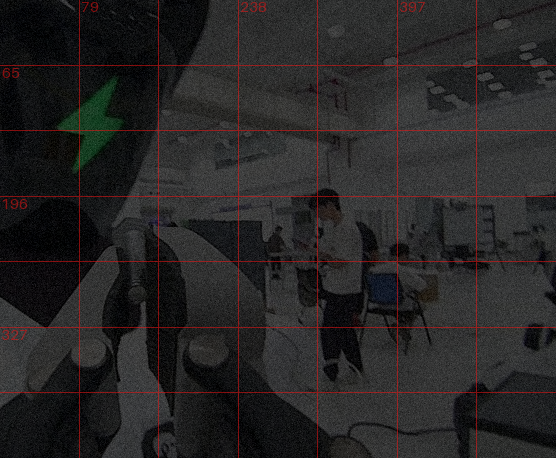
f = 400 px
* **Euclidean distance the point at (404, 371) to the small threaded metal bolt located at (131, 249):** 3.79 m
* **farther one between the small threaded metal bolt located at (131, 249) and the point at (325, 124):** The point at (325, 124)
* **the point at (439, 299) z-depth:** 5.13 m
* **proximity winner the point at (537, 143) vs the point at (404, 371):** The point at (404, 371)
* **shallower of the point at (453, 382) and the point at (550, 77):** The point at (453, 382)
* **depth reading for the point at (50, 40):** 0.20 m
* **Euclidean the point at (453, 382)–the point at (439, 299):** 1.90 m
